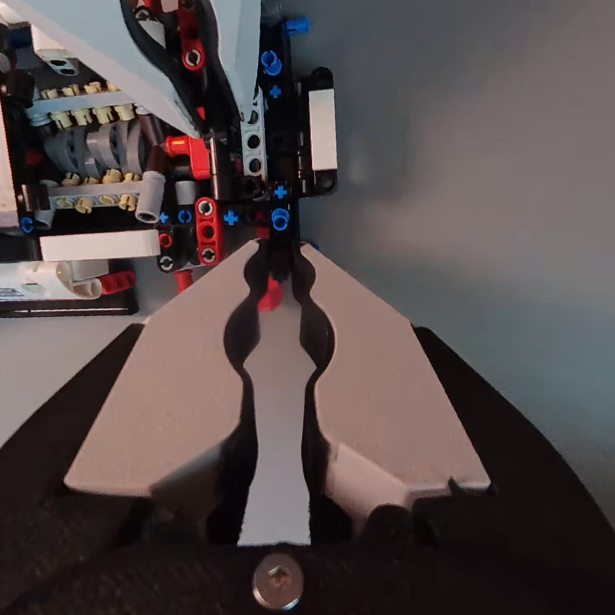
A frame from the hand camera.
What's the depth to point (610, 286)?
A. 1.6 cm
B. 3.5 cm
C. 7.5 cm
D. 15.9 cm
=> D
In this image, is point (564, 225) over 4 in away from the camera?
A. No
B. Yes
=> B
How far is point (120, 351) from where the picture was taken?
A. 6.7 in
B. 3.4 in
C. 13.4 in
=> B
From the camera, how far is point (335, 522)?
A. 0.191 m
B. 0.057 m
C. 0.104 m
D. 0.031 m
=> A
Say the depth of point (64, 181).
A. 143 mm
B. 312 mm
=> A
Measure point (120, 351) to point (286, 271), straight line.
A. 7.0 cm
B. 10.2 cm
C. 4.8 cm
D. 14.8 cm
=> A
